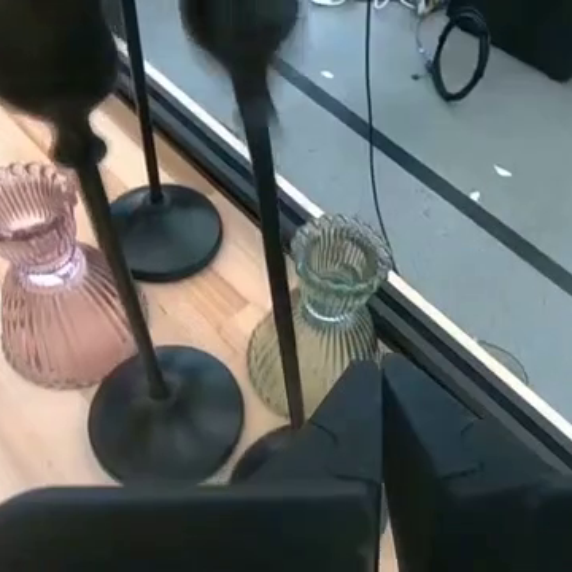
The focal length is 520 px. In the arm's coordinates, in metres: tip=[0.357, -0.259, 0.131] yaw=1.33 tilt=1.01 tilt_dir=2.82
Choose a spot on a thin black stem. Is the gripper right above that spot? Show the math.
Thin black stem: at (140, 81)
Where the gripper would land: (311, 523)
Offset right in the image ≈ -0.086 m
Offset up in the image ≈ 0.149 m
Image right, in the arm's axes = (cos(yaw), sin(yaw)) = (cos(1.33), sin(1.33)) = (0.238, 0.971)
Image up, in the arm's axes = (-sin(yaw), cos(yaw)) = (-0.971, 0.238)
Move = offset right × image right + offset up × image up = -0.086 × (0.238, 0.971) + 0.149 × (-0.971, 0.238) = (-0.165, -0.048) m
New position = tip + move = (0.357, -0.259) + (-0.165, -0.048) = (0.192, -0.307) m
Length of the move = √((-0.165)² + (-0.048)²) = 0.172 m
Lined up (within 0.02 m)? 0.172 ≥ 0.02, so no
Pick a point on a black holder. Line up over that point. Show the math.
Black holder: at (166, 216)
Where the gripper would land: (311, 523)
Offset right in the image ≈ -0.089 m
Offset up in the image ≈ 0.159 m
Image right, in the arm's axes = (cos(yaw), sin(yaw)) = (cos(1.33), sin(1.33)) = (0.238, 0.971)
Image up, in the arm's axes = (-sin(yaw), cos(yaw)) = (-0.971, 0.238)
Move = offset right × image right + offset up × image up = -0.089 × (0.238, 0.971) + 0.159 × (-0.971, 0.238) = (-0.176, -0.049) m
New position = tip + move = (0.357, -0.259) + (-0.176, -0.049) = (0.181, -0.308) m
Length of the move = √((-0.176)² + (-0.049)²) = 0.183 m
Already lined up (within 0.02 m)? 0.183 ≥ 0.02, so no
